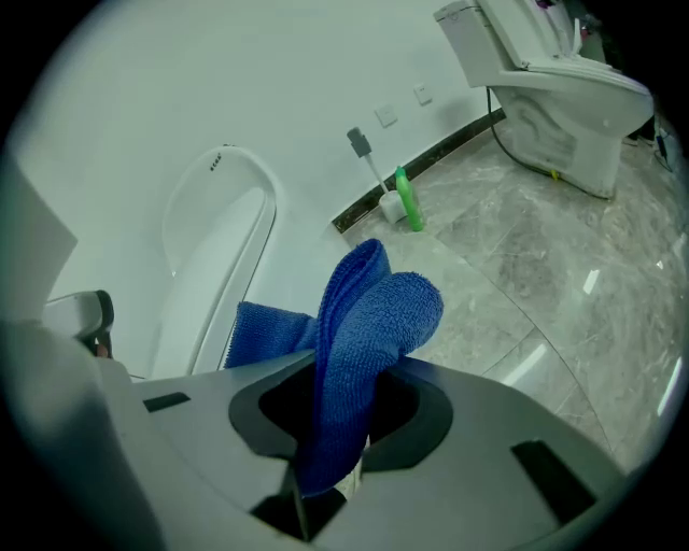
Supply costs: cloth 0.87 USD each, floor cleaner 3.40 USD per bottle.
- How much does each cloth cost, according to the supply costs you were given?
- 0.87 USD each
- Of pixel (495, 237) and pixel (379, 335), which lies nearer to the camera?
- Pixel (379, 335)
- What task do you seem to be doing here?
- I seem to be cleaning the room with a cloth.
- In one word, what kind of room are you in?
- Bathroom
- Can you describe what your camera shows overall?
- My gripper is holding a folded blue cloth in a room with white walls and a shiny grey tiled floor. A white toilet stands at the upper right, and a white urinal-like fixture is on the wall to the left. A green bottle and a brush in a white holder stand on the floor by the wall.
- Quick one: the green bottle located at (406, 203) nearer the lens than pixel (349, 154)?
- Yes
